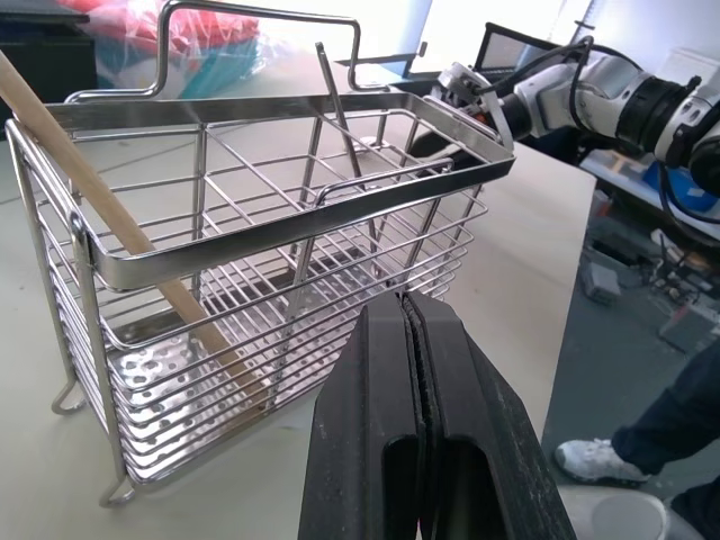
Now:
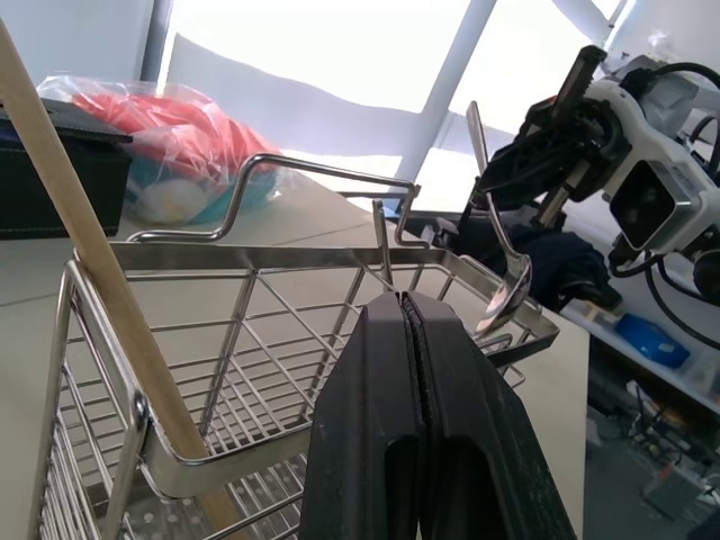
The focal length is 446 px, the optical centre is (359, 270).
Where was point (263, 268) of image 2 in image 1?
[211, 122]
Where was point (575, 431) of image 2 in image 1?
[566, 268]
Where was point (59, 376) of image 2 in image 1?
[36, 229]
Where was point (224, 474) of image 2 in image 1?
[165, 276]
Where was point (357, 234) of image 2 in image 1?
hidden
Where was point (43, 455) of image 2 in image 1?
[50, 300]
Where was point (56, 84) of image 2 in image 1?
out of view
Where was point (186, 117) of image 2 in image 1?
out of view
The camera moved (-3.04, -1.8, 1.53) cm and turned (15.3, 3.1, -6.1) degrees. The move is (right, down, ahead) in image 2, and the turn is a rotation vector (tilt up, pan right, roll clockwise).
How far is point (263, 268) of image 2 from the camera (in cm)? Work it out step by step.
In image 1: (211, 122)
Lens distortion: small
Corrected for the turn = (211, 122) rotated by (-15.3, -3.1, 6.1) degrees = (202, 229)
Shift in x = 202 − 263 = -61 px
Pixels from centre = 202 − 359 = -157 px
Depth = (focal length × move right − pixels from centre × move ahead) ÷ shift = (446 × (-3.04) − (-157) × 1.53) ÷ (-61) = (-1355.84 − (-240.21)) ÷ (-61) = -1115.63 ÷ (-61) = 18.3 cm
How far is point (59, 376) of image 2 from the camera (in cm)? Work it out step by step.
In image 1: (36, 229)
Lens distortion: small
Corrected for the turn = (36, 229) rotated by (-15.3, -3.1, 6.1) degrees = (-3, 312)
Shift in y = 312 − 376 = -64 px
Pixels from centre = 312 − 270 = 42 px
Depth = (focal length × move down − pixels from centre × move ahead) ÷ shift = (446 × (-1.8) − 42 × 1.53) ÷ (-64) = (-802.8 − 64.26) ÷ (-64) = -867.06 ÷ (-64) = 13.5 cm
